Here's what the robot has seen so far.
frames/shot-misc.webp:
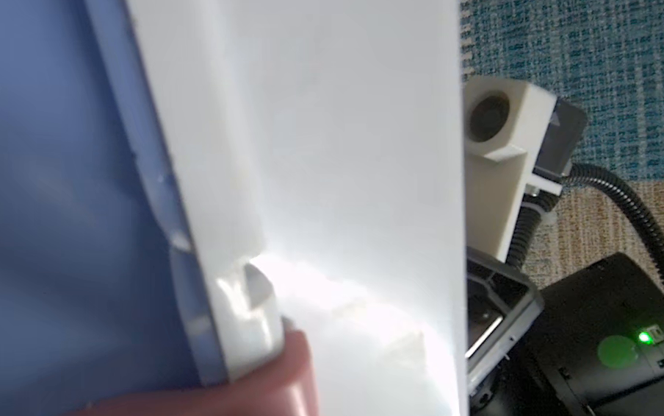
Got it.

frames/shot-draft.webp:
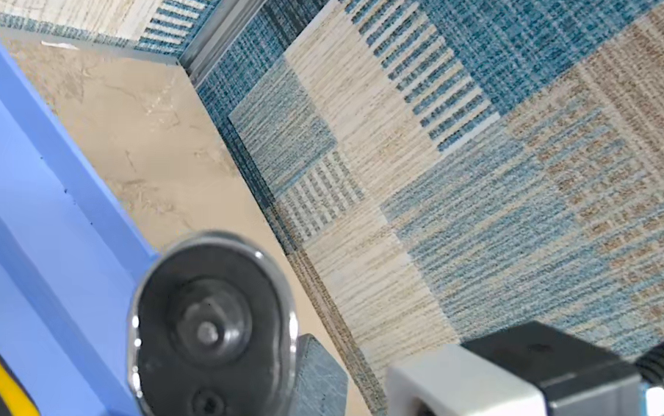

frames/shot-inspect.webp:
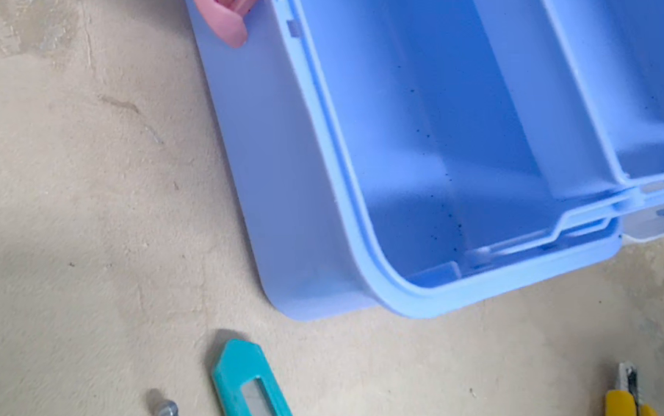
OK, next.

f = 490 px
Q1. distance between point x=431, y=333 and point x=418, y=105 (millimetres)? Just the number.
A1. 124

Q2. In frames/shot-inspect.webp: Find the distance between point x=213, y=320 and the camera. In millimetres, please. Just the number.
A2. 196

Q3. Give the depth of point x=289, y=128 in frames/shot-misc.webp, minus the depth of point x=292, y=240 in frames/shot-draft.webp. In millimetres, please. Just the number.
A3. -588

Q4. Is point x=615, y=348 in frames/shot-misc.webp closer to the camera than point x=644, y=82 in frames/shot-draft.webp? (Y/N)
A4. Y

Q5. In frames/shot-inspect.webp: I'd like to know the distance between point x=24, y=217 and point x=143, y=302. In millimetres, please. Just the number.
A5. 54

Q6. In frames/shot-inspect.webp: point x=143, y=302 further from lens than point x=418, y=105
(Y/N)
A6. N

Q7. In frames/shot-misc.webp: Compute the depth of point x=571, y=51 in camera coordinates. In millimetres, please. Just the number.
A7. 632

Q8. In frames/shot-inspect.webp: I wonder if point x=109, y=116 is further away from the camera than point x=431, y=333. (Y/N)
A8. N

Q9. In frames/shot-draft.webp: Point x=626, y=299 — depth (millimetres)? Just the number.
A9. 509

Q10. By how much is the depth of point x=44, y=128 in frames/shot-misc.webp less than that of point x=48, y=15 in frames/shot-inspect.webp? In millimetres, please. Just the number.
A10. 140

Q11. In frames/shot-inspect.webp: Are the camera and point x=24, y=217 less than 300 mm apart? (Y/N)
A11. Y

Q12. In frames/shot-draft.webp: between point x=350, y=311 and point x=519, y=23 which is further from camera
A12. point x=350, y=311

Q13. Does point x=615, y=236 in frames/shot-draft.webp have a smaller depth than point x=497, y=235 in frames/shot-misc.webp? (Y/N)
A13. N

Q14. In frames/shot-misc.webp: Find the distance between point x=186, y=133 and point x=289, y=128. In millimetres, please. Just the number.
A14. 15

